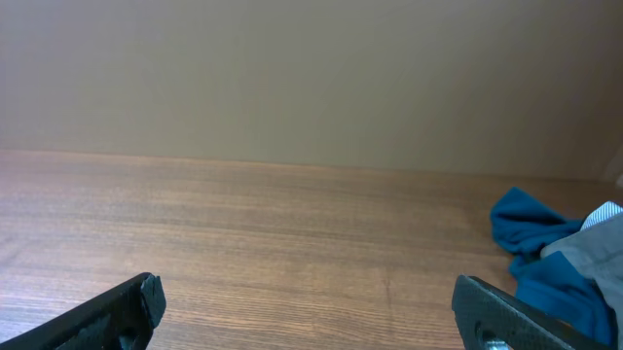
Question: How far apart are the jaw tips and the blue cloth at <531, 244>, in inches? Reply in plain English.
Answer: 15.3 in, roughly.

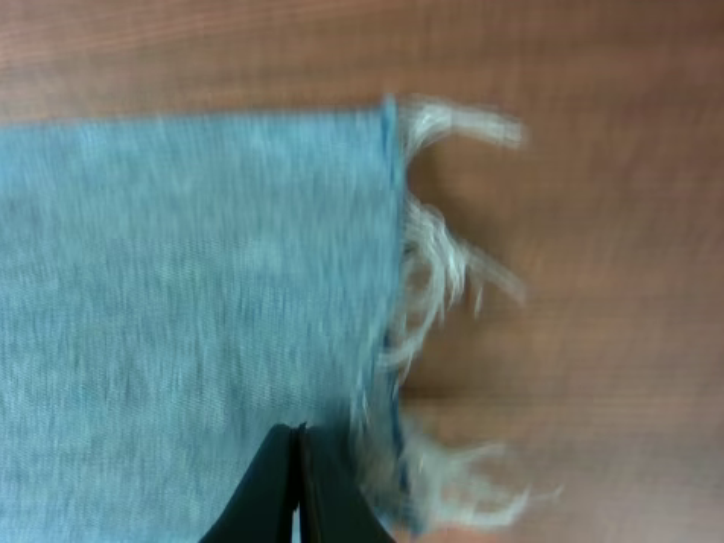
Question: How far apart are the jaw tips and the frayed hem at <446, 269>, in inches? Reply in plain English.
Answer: 2.2 in, roughly.

